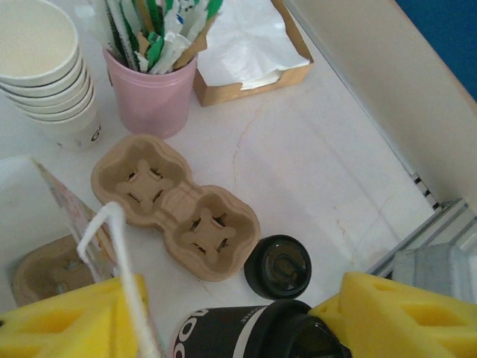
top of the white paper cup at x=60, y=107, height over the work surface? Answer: 137 mm
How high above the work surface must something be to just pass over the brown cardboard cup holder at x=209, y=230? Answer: 76 mm
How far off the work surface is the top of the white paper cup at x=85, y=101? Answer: 123 mm
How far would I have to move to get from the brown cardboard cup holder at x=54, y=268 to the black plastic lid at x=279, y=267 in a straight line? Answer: 273 mm
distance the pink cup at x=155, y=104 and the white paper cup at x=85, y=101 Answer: 79 mm
